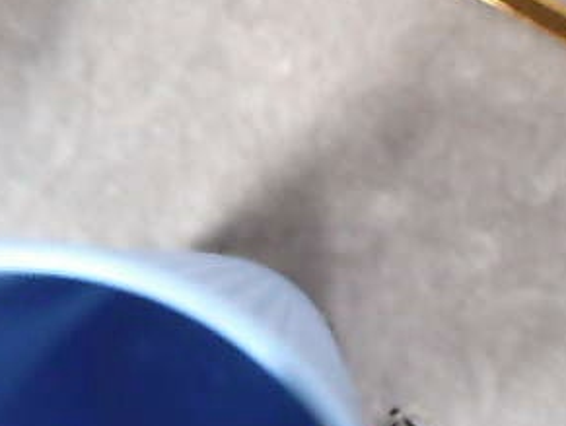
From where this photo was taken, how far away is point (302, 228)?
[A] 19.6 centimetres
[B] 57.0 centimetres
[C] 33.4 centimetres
[A]
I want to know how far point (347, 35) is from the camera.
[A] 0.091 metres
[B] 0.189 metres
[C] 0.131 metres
[B]
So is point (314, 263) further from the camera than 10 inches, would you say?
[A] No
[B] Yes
[A]
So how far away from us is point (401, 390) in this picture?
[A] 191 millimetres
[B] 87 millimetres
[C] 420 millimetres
[A]
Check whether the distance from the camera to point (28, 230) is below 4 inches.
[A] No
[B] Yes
[A]
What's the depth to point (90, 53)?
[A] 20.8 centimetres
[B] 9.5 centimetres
[A]
